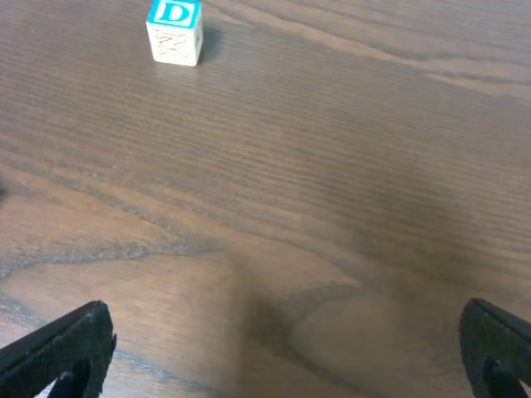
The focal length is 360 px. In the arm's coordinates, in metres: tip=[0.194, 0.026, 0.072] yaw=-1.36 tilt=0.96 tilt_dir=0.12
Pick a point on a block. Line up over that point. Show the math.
Block: pixel (175, 21)
Where the gripper would land: (257, 362)
Error right in the image ≈ -0.063 m
Error up in the image ≈ 0.189 m
Image right, in the arm's axes = (cos(yaw), sin(yaw)) = (cos(-1.36), sin(-1.36)) = (0.209, -0.978)
Image up, in the arm's axes = (-sin(yaw), cos(yaw)) = (0.978, 0.209)
Move = error right × image right + error up × image up = -0.063 × (0.209, -0.978) + 0.189 × (0.978, 0.209) = (0.172, 0.101) m
Target = tip + move = (0.194, 0.026) + (0.172, 0.101) = (0.366, 0.127) m
Length of the move = √(0.172² + 0.101²) = 0.199 m
Lined up already (within 0.02 m)? 0.199 ≥ 0.02, so no
